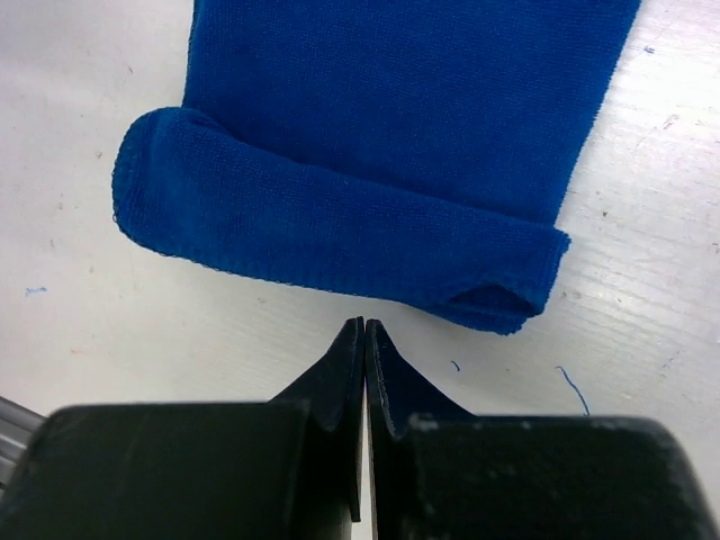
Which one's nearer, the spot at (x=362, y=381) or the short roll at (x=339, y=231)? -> spot at (x=362, y=381)
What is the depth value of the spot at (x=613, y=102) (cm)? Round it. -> 13
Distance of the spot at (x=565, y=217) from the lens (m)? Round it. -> 0.15
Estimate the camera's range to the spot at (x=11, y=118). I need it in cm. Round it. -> 20
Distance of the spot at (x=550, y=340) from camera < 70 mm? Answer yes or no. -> No.
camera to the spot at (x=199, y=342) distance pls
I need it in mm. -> 207
